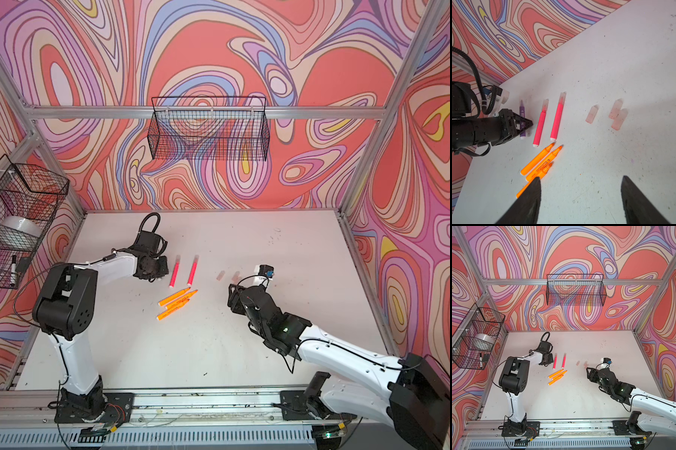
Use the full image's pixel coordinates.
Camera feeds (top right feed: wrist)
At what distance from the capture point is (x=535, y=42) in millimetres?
570

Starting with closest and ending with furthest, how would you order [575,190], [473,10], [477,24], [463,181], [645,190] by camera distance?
[645,190]
[575,190]
[473,10]
[477,24]
[463,181]

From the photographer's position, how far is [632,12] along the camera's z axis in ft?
1.122

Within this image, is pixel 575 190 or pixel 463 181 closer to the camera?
pixel 575 190

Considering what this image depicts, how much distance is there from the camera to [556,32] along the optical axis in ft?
1.712

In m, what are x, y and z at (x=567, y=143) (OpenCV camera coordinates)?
(0.011, 0.070, 0.306)

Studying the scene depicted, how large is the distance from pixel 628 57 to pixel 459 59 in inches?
31.31

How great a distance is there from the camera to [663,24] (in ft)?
0.865

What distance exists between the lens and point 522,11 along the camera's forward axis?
1.584 ft

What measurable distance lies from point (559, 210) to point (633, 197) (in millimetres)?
238

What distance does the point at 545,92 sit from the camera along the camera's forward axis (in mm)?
454

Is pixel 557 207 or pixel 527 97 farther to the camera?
pixel 527 97

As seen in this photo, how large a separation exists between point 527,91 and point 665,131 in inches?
19.01

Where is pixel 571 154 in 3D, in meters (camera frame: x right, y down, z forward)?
(0.017, 0.091, 0.287)

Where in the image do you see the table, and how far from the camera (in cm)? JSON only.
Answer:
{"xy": [658, 78], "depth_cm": 22.5}

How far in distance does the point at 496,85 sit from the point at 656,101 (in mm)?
837

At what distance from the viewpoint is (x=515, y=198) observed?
0.341 meters

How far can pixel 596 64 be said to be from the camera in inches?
13.72
